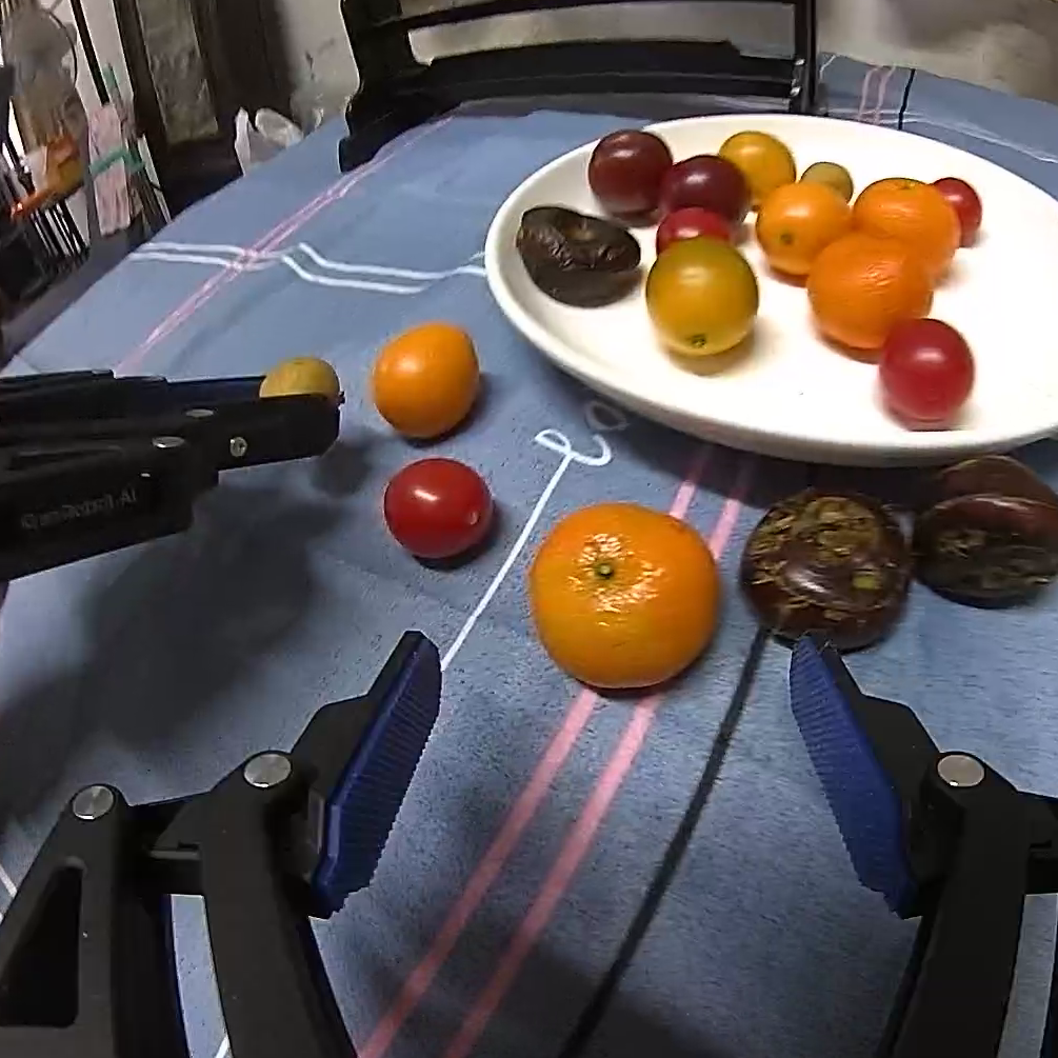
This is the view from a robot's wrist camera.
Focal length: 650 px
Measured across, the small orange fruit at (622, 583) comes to 41 millimetres.
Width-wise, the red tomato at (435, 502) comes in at 29 millimetres.
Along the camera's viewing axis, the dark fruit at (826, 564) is 143 millimetres out.
